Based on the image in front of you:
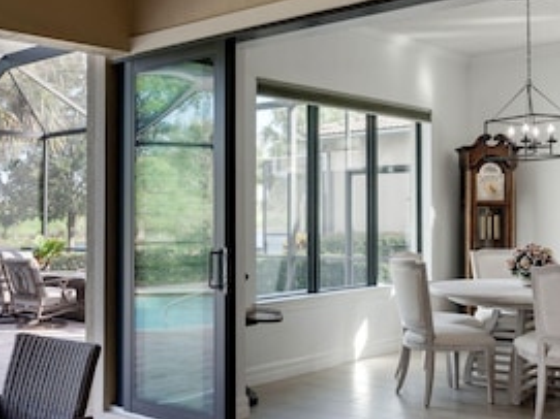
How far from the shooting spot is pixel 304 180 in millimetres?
6572

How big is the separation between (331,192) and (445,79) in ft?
6.55

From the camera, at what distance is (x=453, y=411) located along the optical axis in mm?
4977

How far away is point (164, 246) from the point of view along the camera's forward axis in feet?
15.3

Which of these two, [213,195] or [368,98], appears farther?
[368,98]

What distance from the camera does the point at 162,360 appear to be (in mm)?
4649

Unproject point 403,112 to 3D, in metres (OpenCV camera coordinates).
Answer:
(1.16, -0.91, 7.24)

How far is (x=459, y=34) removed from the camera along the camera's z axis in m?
7.17

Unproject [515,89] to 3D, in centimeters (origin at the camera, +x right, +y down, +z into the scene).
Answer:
(241, -122, 795)

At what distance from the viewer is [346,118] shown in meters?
7.02

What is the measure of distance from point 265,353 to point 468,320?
156 cm

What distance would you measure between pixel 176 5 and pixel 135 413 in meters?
2.52

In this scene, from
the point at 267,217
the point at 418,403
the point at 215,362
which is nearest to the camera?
the point at 215,362

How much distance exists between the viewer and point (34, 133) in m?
11.9

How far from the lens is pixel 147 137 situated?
4.77 metres

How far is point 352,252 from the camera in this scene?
707 centimetres

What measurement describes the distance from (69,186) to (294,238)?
22.7 ft

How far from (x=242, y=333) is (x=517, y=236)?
14.5ft

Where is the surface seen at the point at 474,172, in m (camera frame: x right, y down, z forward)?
(1.95, -0.37, 7.78)

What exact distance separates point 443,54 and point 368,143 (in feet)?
4.65

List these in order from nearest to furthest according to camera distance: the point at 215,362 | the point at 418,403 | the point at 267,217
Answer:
1. the point at 215,362
2. the point at 418,403
3. the point at 267,217

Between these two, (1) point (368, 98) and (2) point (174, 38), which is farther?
(1) point (368, 98)
